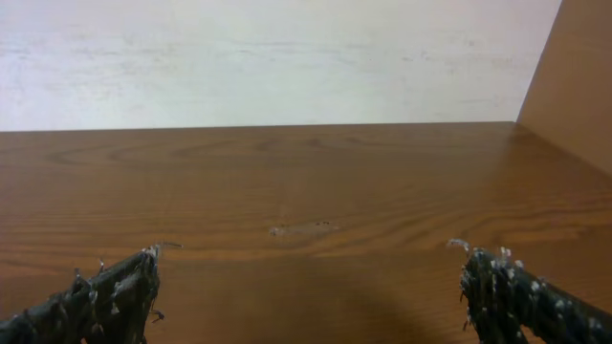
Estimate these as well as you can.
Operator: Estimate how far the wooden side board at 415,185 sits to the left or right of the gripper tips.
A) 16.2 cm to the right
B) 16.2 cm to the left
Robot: A) 16.2 cm to the right
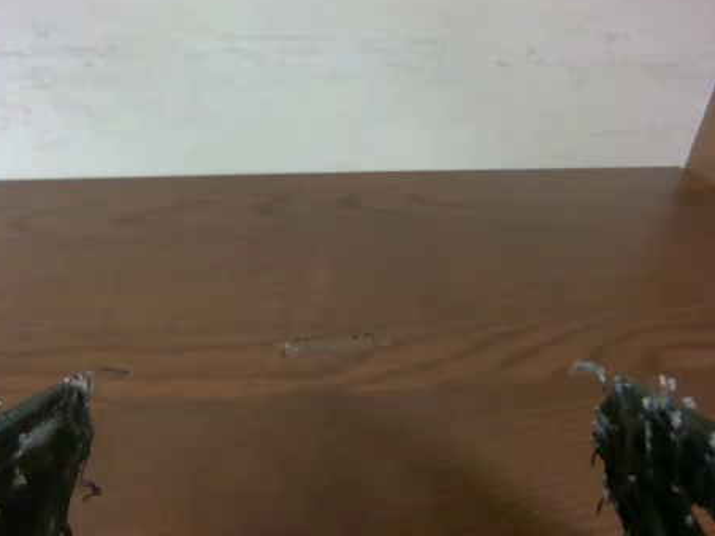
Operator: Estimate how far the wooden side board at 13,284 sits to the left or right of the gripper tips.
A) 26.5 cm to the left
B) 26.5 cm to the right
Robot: A) 26.5 cm to the left
